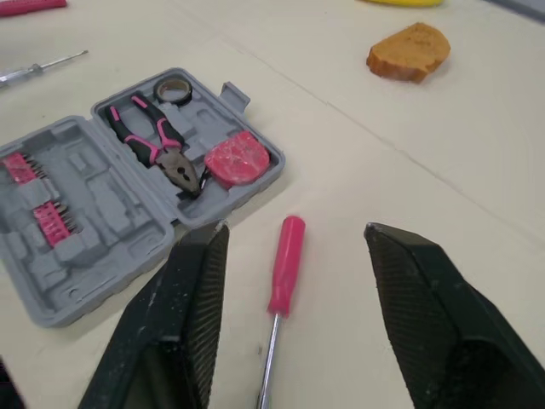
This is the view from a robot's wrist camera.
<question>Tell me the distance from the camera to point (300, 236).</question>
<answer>The camera sees point (300, 236) at a depth of 283 millimeters.</answer>
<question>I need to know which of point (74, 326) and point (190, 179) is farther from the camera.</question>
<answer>Of the pair point (74, 326) and point (190, 179), the one farther out is point (190, 179).</answer>
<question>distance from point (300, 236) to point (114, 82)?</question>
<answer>Between point (300, 236) and point (114, 82), the distance is 306 millimeters.</answer>
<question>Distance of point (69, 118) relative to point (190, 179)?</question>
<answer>From point (190, 179) to point (69, 118) it is 152 millimeters.</answer>
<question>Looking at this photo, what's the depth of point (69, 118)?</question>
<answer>The photo places point (69, 118) at a depth of 344 millimeters.</answer>
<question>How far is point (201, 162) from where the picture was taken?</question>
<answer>In camera coordinates, point (201, 162) has a depth of 336 millimeters.</answer>
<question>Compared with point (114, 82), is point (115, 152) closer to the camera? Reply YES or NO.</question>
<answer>YES</answer>
